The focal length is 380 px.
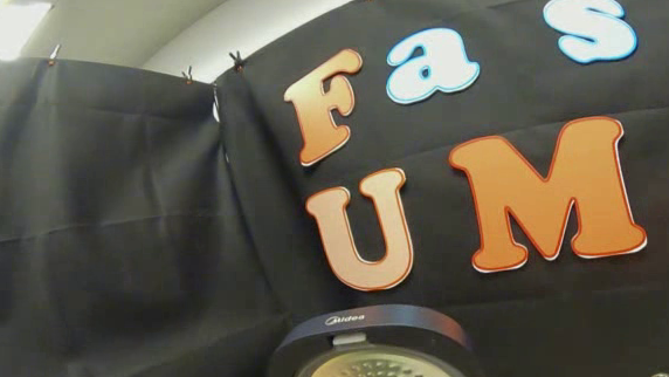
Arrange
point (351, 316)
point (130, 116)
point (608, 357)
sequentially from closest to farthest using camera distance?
point (351, 316) → point (608, 357) → point (130, 116)

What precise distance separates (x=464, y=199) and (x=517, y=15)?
556 millimetres

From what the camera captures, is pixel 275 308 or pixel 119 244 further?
pixel 275 308

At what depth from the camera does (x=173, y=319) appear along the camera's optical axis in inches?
34.56

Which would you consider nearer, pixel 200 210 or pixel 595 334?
pixel 595 334

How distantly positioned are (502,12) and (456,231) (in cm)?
65.1

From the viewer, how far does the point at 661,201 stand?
517 mm

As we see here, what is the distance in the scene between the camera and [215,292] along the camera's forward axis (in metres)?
1.021

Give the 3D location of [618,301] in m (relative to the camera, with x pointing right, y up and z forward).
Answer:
(0.553, -0.223, 0.546)

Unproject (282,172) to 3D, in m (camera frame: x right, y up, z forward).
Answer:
(-0.165, 0.061, 1.180)

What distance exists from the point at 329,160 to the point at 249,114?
457 millimetres

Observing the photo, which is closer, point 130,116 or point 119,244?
point 119,244

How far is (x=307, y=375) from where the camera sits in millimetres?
345

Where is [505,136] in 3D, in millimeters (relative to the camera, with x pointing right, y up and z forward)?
(354, 143, 742)

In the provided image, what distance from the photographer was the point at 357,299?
98.7cm

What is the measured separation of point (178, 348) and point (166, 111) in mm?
881

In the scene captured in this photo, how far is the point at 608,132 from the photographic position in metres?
0.599

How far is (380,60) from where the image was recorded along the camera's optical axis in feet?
3.260

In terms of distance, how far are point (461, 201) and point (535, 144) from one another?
0.218 metres

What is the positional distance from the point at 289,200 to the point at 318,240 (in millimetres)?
173

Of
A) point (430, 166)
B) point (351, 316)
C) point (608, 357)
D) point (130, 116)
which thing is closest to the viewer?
point (351, 316)

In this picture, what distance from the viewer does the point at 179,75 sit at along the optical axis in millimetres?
1491

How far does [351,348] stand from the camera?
1.057 ft
